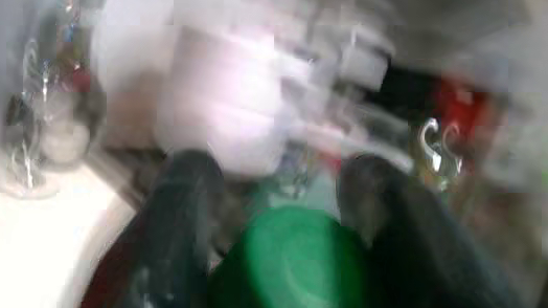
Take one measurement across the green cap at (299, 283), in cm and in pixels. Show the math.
Physical span ≈ 2.9 cm
Endpoints: (209, 283), (371, 283)
Span in the image = 371 − 209 = 162 px
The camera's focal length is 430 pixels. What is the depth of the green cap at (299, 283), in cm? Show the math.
Depth = focal length × physical span / span in the image = 430 × 2.9 / 162 = 7.7 cm
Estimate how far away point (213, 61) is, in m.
0.505
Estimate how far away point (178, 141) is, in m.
0.528
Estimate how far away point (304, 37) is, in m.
0.942
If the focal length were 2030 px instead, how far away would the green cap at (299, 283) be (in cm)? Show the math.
Depth = focal length × physical span / span in the image = 2030 × 2.9 / 162 = 36.3 cm
